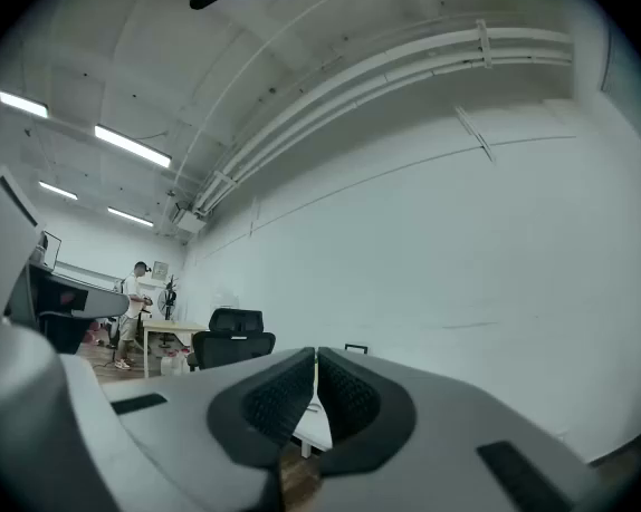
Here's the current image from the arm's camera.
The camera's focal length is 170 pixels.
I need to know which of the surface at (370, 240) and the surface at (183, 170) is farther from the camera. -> the surface at (183, 170)
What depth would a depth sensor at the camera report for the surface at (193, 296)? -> 3.4 m
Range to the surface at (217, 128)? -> 2.1 m
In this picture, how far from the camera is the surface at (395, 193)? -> 1.1 m
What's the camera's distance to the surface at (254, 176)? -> 2.9 m
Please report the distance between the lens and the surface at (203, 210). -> 2.8 m
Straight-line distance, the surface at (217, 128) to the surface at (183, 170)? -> 1.3 m
